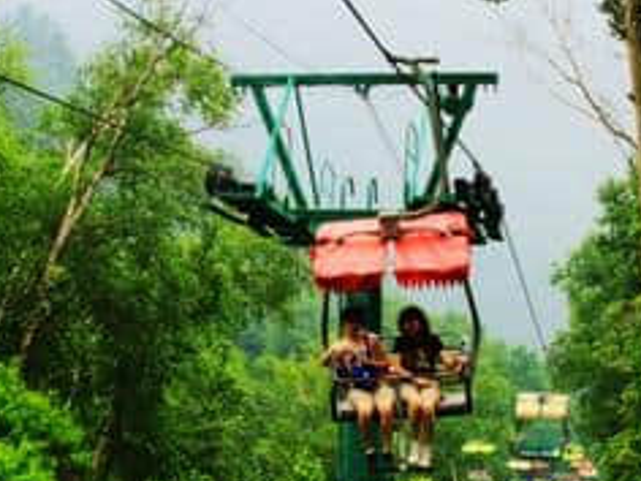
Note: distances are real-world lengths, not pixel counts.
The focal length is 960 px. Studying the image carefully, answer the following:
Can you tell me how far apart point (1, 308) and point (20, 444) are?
11388 millimetres

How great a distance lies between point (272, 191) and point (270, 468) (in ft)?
81.3

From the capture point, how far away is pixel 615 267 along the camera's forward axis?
1147 inches

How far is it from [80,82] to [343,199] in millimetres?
17384

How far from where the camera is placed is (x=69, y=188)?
25302 mm

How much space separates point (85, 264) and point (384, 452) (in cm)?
1802

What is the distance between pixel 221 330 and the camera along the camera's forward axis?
2775 centimetres

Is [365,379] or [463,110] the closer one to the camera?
[365,379]

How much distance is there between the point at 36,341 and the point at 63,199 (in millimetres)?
3670

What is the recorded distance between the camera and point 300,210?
1102 cm

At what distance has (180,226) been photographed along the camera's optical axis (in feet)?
86.1

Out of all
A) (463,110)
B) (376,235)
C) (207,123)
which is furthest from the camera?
(207,123)

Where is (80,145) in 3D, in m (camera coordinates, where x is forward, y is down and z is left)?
(25.40, -2.46, 6.14)

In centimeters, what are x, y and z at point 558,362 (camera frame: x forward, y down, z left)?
(4138, 533, -1041)

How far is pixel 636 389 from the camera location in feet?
80.1

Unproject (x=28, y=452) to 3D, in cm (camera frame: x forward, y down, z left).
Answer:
(1191, 254, 348)

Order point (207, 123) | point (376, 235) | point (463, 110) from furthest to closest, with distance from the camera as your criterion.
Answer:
point (207, 123), point (463, 110), point (376, 235)

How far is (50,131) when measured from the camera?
92.2 ft

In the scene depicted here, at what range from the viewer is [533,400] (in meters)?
37.4

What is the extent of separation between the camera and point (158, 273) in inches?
1012

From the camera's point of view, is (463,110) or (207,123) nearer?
(463,110)

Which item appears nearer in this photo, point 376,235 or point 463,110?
point 376,235

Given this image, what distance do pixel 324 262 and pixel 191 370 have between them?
21265 mm
